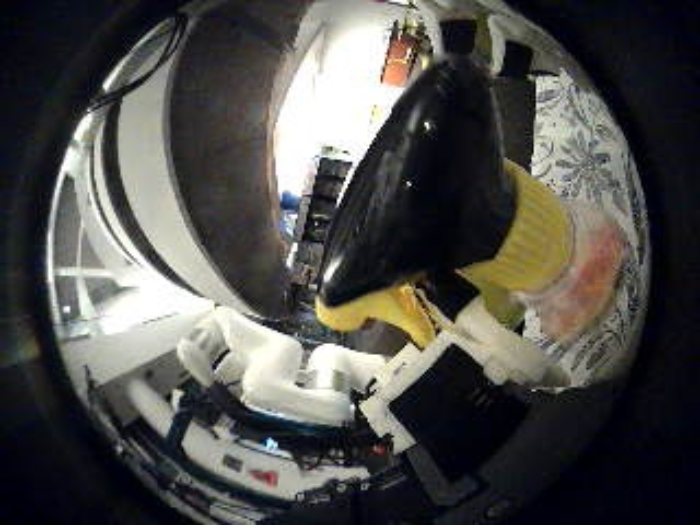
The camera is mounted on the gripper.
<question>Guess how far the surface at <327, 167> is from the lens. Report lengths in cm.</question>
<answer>336 cm</answer>
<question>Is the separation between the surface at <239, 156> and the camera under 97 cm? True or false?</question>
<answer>false</answer>
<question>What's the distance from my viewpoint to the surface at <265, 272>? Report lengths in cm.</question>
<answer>325 cm</answer>
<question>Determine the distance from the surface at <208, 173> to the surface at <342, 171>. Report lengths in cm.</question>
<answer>273 cm</answer>
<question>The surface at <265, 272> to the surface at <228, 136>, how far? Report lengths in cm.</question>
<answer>259 cm</answer>
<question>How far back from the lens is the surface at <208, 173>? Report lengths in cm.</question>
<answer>129 cm</answer>
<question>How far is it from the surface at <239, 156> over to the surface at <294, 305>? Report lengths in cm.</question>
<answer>474 cm</answer>
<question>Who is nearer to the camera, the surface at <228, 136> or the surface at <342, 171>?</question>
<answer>the surface at <228, 136></answer>
